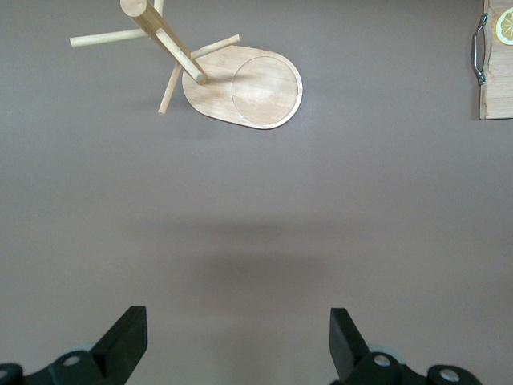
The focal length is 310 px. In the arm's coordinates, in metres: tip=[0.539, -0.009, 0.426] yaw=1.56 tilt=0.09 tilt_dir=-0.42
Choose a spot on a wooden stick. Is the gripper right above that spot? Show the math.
Wooden stick: at (132, 34)
Where the gripper would land: (261, 190)
Offset right in the image: about -0.130 m
Offset up in the image: about 0.210 m
Image right, in the arm's axes = (cos(yaw), sin(yaw)) = (cos(1.56), sin(1.56)) = (0.011, 1.000)
Image up, in the arm's axes = (-sin(yaw), cos(yaw)) = (-1.000, 0.011)
Move = offset right * image right + offset up * image up = -0.130 * (0.011, 1.000) + 0.210 * (-1.000, 0.011) = (-0.211, -0.128) m
New position = tip + move = (0.539, -0.009) + (-0.211, -0.128) = (0.328, -0.137) m
Length of the move = sqrt((-0.211)^2 + (-0.128)^2) = 0.247 m
Lined up (within 0.02 m)? 0.247 >= 0.02, so no
